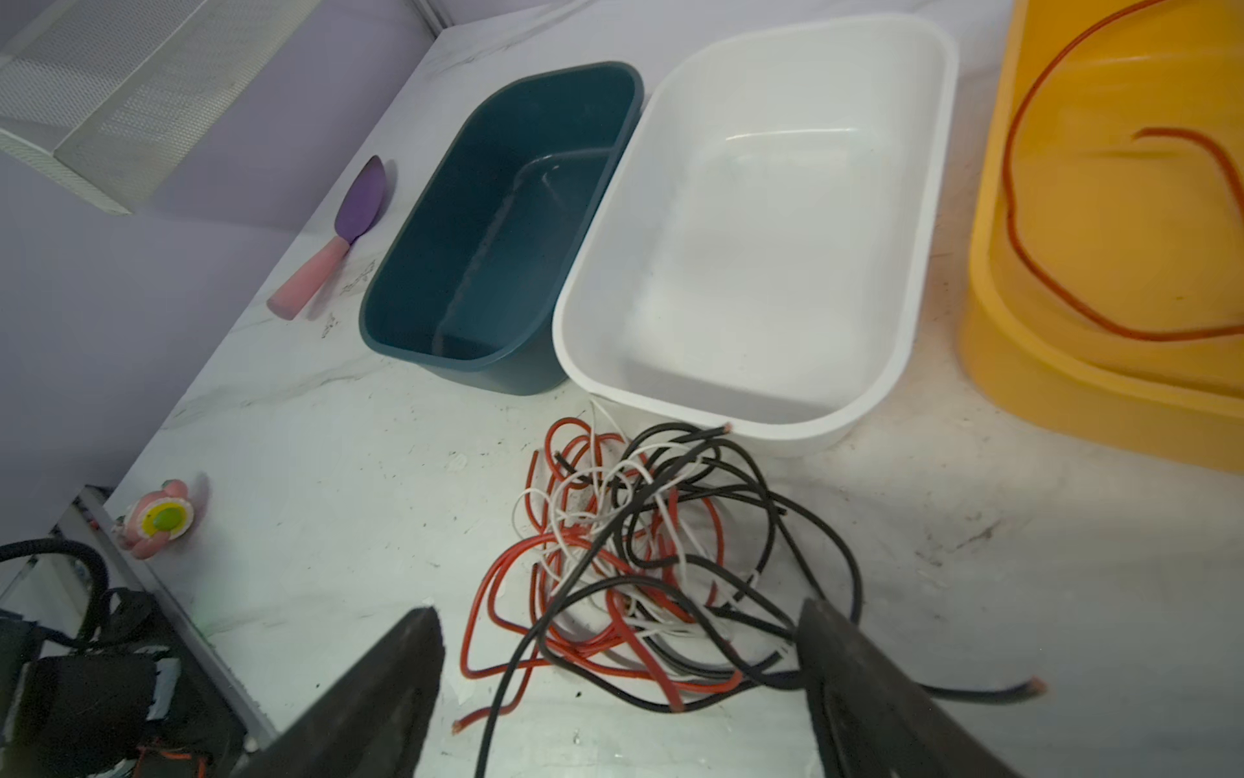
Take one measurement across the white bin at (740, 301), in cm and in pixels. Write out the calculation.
Actual size ≈ 17.1 cm
Edges: (620, 162), (926, 262)
Size in pixels = sqrt((926 - 620)^2 + (262 - 162)^2) = 322 px
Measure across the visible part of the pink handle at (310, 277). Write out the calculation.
Actual size ≈ 10.3 cm
Edges: (275, 314), (347, 241)
Size in pixels = sqrt((347 - 275)^2 + (314 - 241)^2) = 103 px
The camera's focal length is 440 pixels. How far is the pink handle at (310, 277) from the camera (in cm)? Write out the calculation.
Depth = focal length * actual size / size in pixels = 440 * 10.3 / 103 = 44.0 cm
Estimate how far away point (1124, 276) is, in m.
0.201
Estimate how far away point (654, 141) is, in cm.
28.5
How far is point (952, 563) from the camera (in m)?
0.183
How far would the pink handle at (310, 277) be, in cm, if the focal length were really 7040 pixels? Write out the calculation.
Depth = focal length * actual size / size in pixels = 7040 * 10.3 / 103 = 704.0 cm
